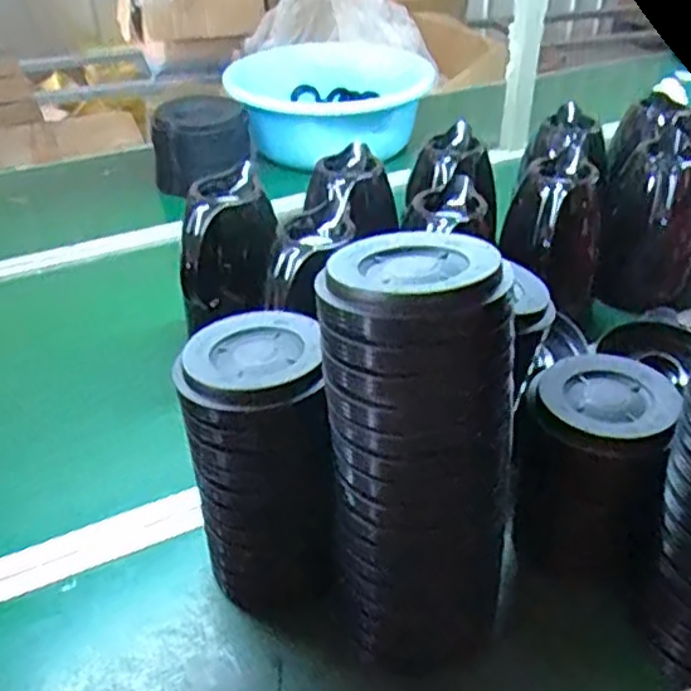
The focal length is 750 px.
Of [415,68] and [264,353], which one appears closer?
[264,353]

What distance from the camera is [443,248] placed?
0.50 m

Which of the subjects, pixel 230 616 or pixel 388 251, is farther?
pixel 230 616

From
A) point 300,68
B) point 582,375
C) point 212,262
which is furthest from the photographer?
point 300,68

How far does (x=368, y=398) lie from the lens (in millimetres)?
484

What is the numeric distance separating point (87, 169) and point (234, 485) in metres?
0.90

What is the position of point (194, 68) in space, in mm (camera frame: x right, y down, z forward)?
(-493, -904, 2473)

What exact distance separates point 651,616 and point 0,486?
0.60 metres

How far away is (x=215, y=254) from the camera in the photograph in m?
0.82

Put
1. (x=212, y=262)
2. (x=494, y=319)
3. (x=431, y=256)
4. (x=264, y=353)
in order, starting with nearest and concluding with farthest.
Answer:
(x=494, y=319)
(x=431, y=256)
(x=264, y=353)
(x=212, y=262)

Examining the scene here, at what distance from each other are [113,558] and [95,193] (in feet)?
2.69

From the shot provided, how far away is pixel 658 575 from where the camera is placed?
56.8cm

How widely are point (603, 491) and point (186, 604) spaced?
0.36 m

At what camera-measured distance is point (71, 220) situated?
1317 millimetres

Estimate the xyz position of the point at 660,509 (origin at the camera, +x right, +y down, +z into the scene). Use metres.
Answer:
(0.240, 0.125, 0.569)

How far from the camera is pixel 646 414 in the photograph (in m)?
0.59

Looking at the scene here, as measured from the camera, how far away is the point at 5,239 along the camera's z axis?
1255 mm

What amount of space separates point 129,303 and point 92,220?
12.54 inches

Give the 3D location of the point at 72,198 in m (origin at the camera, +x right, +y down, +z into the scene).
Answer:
(-0.467, -0.252, 1.298)

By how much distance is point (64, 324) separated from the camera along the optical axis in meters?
0.99

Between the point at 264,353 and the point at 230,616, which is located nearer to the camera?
the point at 264,353

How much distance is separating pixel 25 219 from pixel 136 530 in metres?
0.76

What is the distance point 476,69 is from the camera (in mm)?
1848
